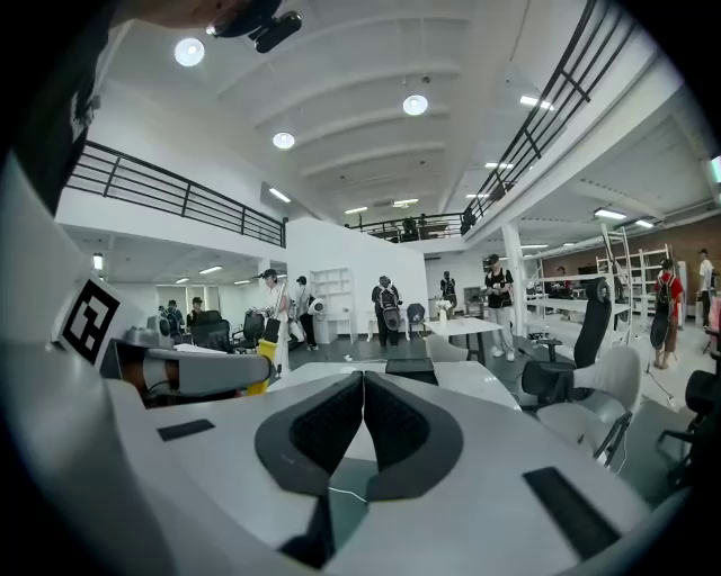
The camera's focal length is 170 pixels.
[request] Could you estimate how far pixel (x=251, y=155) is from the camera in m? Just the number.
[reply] 3.86
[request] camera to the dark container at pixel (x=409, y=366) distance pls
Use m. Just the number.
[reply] 0.85
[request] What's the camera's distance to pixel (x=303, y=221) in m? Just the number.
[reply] 4.76
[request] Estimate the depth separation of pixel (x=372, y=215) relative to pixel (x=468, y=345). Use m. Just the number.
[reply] 6.98
